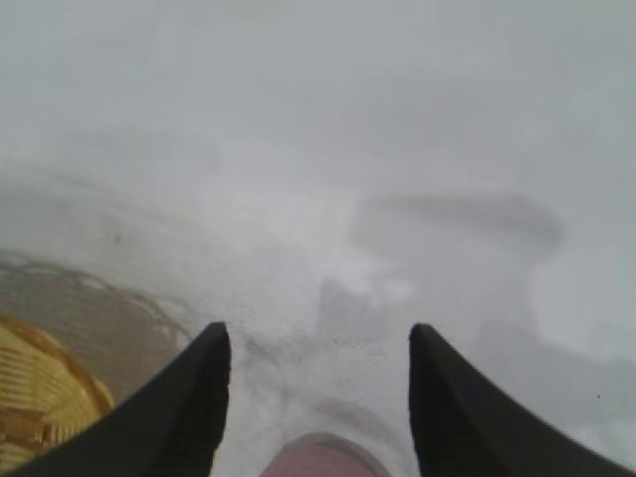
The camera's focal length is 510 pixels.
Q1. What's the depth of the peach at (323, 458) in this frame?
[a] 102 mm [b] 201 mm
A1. [b]

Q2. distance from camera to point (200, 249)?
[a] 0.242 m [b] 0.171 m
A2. [a]

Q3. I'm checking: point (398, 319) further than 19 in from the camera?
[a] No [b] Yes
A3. [a]

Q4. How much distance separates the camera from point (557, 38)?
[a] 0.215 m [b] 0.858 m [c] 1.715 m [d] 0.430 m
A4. [a]

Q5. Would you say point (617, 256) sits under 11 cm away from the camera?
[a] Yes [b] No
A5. [b]

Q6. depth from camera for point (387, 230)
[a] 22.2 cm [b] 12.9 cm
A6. [a]

